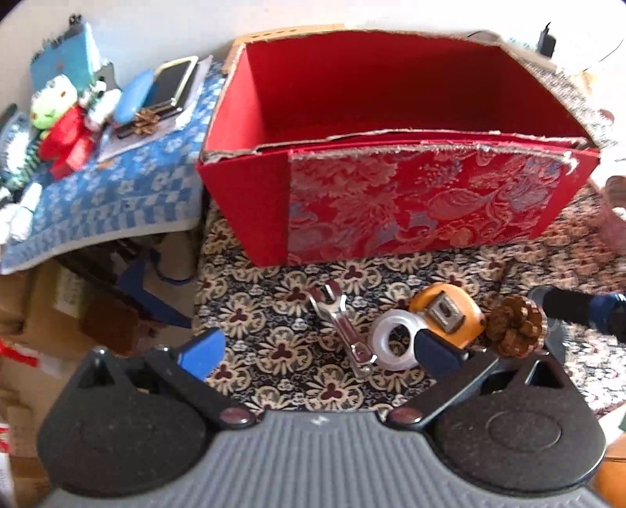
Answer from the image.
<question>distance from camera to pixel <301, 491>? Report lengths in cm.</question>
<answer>3.8 centimeters.</answer>
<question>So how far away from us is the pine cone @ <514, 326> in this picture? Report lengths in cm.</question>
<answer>17.2 centimeters.</answer>
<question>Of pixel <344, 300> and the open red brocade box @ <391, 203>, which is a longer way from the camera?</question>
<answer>Pixel <344, 300>.</answer>
